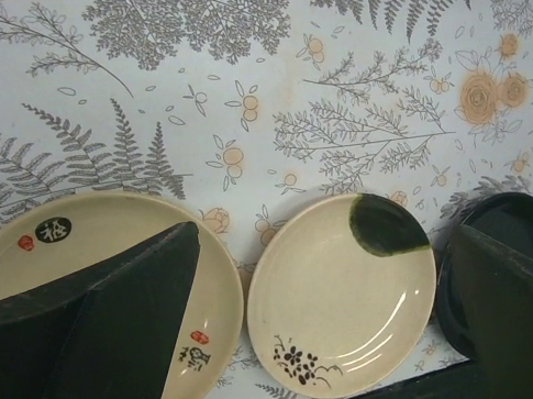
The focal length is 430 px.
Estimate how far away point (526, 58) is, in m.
0.381
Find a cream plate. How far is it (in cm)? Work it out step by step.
Location: (342, 291)
Edges: (289, 387), (394, 203)
Apparent span = √((394 − 289)² + (387 − 203)²) = 212 px
Actual span ≈ 14.9 cm
Depth = focal length × actual span ÷ apparent span = 430 × 14.9 ÷ 212 = 30.2 cm
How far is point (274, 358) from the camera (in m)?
0.295
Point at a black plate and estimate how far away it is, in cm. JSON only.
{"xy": [513, 218], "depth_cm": 38.0}
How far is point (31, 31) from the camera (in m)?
0.227
